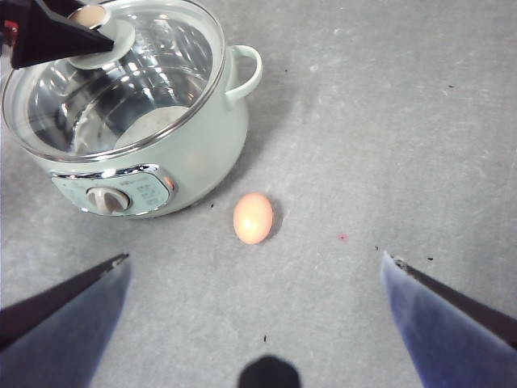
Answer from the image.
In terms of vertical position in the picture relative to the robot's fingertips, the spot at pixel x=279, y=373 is further down.
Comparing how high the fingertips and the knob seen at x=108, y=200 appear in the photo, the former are lower.
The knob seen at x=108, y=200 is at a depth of 356 mm.
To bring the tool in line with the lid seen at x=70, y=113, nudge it left.
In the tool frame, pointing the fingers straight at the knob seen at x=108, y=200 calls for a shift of 152 mm left and 63 mm down.
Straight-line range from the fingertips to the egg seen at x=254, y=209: 257 mm.
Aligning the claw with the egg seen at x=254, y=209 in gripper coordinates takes 11 mm left and 86 mm down.
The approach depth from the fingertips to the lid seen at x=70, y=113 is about 334 mm.
